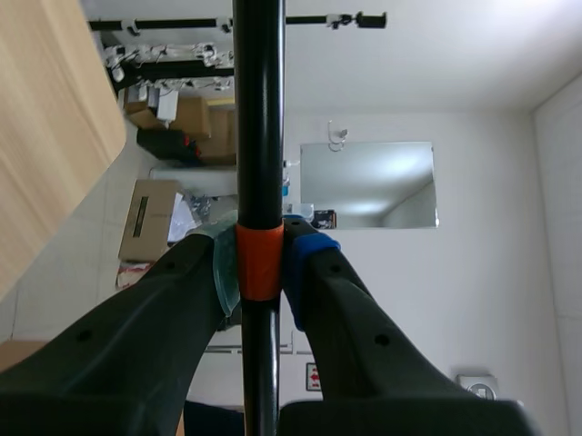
In terms of distance to the camera, between the spot at (138, 266) and the spot at (416, 276) the larger belongs to the spot at (416, 276).
Relative to the camera, the spot at (481, 224) sits at a depth of two hundred thirty-two centimetres.
From the lens, the spot at (125, 213) is about one hundred ninety-eight centimetres away.
The depth of the spot at (346, 114) is two hundred fifty-two centimetres.
The spot at (99, 250) lies at roughly one hundred seventy-four centimetres from the camera.
From the spot at (99, 250) to the spot at (346, 114) it is one hundred seventy-seven centimetres.
